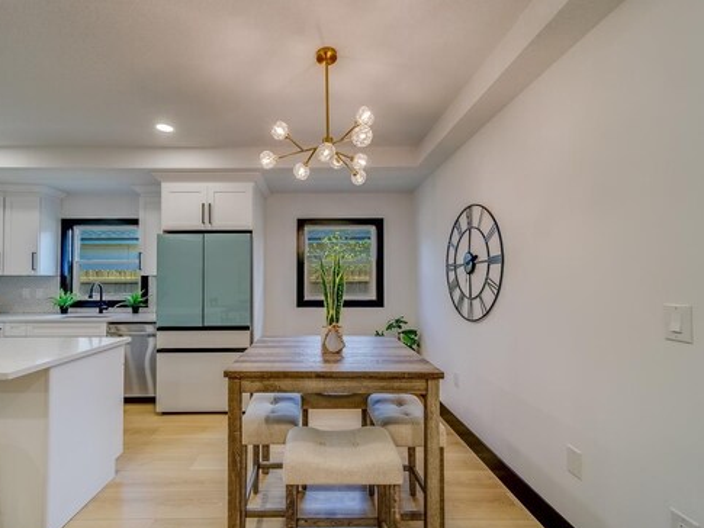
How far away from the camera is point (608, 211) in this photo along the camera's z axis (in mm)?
1723

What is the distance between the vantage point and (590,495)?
1797mm

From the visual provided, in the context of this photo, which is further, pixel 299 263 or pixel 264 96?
pixel 299 263

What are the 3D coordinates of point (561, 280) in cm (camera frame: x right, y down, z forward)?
(102, 9, 203)

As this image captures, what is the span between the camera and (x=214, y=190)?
3.71 metres

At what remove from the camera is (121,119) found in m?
2.89

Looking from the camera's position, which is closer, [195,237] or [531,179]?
[531,179]

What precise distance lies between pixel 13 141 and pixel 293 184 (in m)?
2.61

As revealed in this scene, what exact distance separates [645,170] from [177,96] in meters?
2.63

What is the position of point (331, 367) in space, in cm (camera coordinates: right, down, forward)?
(-9, 44, 161)

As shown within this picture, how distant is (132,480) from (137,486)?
95 mm

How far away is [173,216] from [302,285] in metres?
1.68

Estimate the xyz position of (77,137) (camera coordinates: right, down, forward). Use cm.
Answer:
(-241, -111, 318)

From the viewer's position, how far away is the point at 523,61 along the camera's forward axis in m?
2.08

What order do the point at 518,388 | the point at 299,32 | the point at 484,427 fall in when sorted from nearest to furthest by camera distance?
the point at 299,32 → the point at 518,388 → the point at 484,427

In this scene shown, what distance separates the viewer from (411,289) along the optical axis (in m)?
4.80

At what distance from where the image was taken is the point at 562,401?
1.99m

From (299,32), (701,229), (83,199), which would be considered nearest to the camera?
(701,229)

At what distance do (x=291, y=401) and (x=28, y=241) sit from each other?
381cm

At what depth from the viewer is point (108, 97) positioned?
2.55 m

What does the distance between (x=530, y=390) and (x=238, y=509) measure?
1675 mm

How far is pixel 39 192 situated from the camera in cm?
397

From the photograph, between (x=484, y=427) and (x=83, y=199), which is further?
(x=83, y=199)
